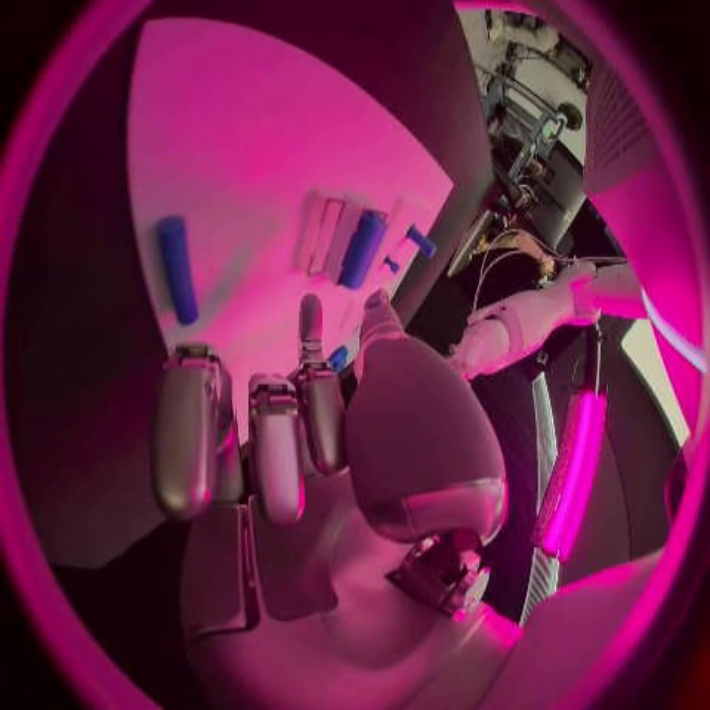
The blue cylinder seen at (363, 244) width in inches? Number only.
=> 1.0
